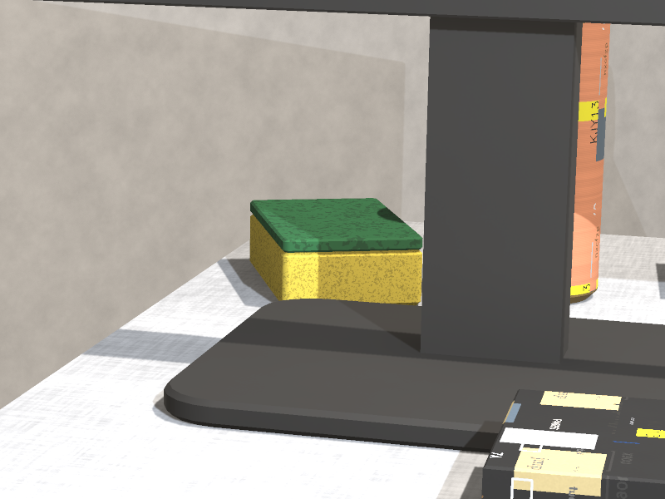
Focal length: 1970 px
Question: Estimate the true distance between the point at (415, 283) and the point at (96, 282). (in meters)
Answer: roughly 2.542 m

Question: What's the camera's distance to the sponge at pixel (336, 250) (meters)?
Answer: roughly 0.881 m

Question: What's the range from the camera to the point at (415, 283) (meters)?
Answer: roughly 0.891 m

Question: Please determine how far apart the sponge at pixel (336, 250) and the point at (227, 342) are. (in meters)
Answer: roughly 0.112 m

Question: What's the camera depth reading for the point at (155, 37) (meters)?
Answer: roughly 3.365 m

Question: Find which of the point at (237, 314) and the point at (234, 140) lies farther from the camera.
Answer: the point at (234, 140)

